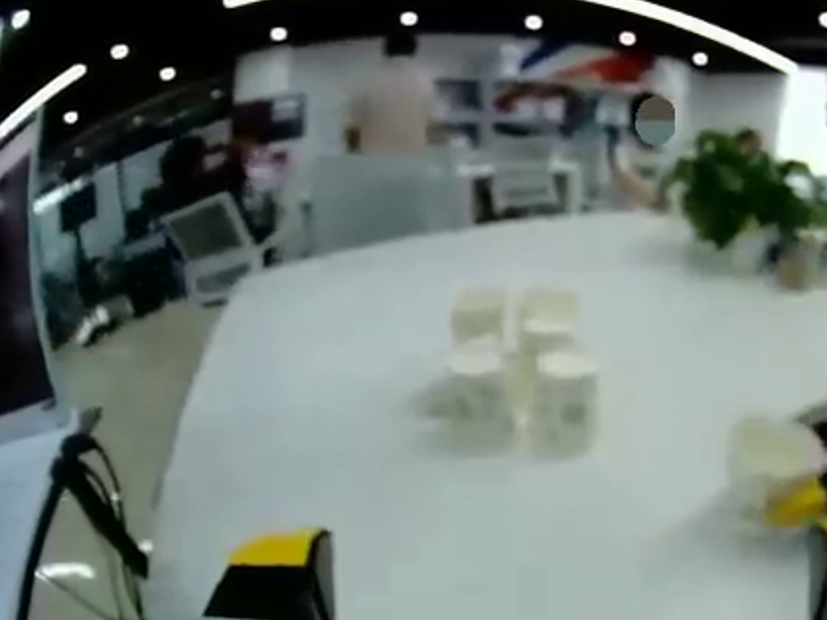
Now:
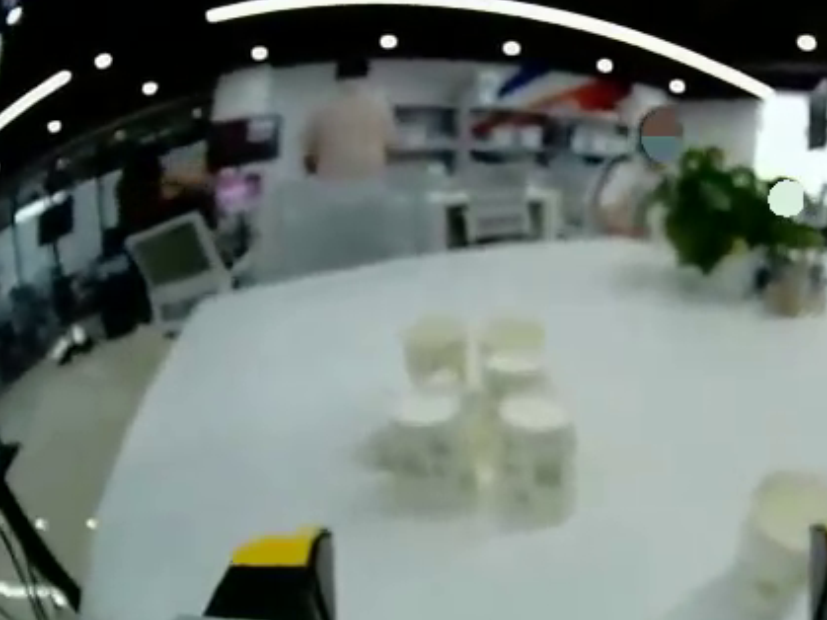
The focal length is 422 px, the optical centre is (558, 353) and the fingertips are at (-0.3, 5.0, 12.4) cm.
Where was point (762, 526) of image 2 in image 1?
[754, 460]
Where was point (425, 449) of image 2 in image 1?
[477, 396]
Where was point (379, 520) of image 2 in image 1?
[431, 460]
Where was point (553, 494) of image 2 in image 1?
[578, 429]
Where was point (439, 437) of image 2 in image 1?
[489, 385]
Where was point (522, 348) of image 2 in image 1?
[555, 313]
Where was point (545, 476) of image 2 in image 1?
[571, 416]
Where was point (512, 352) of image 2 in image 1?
[545, 317]
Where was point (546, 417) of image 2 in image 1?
[575, 366]
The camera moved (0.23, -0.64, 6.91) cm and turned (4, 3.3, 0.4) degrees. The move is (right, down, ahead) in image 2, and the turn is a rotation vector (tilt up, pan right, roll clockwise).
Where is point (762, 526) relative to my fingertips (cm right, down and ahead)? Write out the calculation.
In image 1: (754, 460)
Lens distortion: too large to triangulate
Depth by eye ~ 19.7 cm
Right of the camera ~ 11.1 cm
Down from the camera ~ 9.4 cm
From the fingertips = (right, down, depth) - fingertips = (11.1, 9.4, 19.7) - (-0.3, 5.0, 12.4) = (11.4, 4.4, 7.3) cm
Between the fingers? no
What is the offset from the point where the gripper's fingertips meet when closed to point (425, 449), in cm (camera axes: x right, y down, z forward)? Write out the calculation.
In image 1: (477, 396)
Lens distortion: too large to triangulate
Depth by eye ~ 27.1 cm
Right of the camera ~ -9.1 cm
Down from the camera ~ 6.5 cm
From the fingertips = (right, down, depth) - fingertips = (-9.1, 6.5, 27.1) - (-0.3, 5.0, 12.4) = (-8.8, 1.5, 14.7) cm
Between the fingers? no
